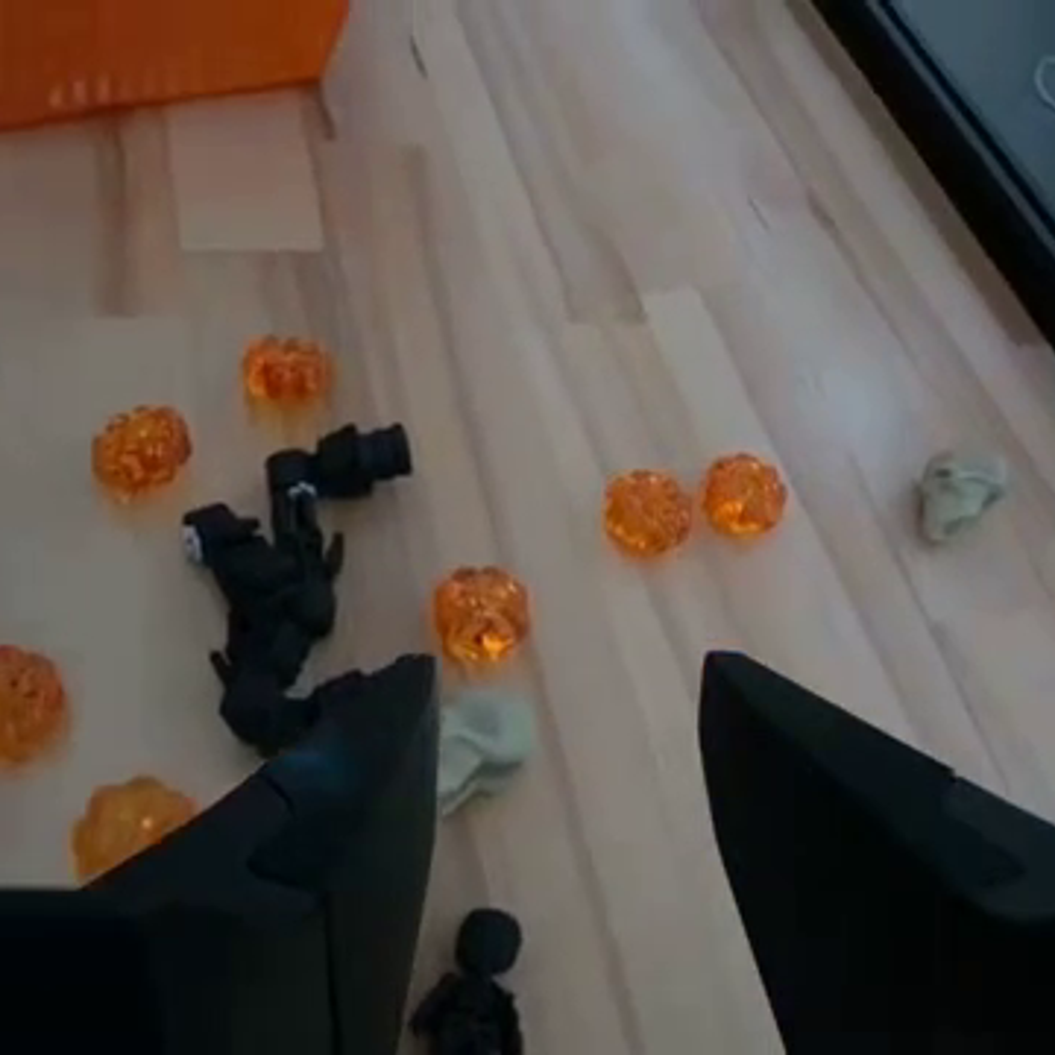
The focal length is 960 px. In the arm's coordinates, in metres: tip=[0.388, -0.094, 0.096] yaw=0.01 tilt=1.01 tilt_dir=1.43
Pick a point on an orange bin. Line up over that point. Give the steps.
Orange bin: at (13, 63)
Where the gripper would land: (413, 918)
Gap right in the picture ≈ -0.128 m
Gap up in the picture ≈ 0.209 m
Picture right, in the arm's axes = (cos(yaw), sin(yaw)) = (cos(0.01), sin(0.01)) = (1.000, 0.010)
Picture up, in the arm's axes = (-sin(yaw), cos(yaw)) = (-0.010, 1.000)
Move = gap right × picture right + gap up × picture up = -0.128 × (1.000, 0.010) + 0.209 × (-0.010, 1.000) = (-0.130, 0.208) m
Goal = tip + move = (0.388, -0.094) + (-0.130, 0.208) = (0.258, 0.114) m
Length of the move = √((-0.130)² + 0.208²) = 0.245 m
Lined up to begin with (within 0.02 m)? 0.245 ≥ 0.02, so no
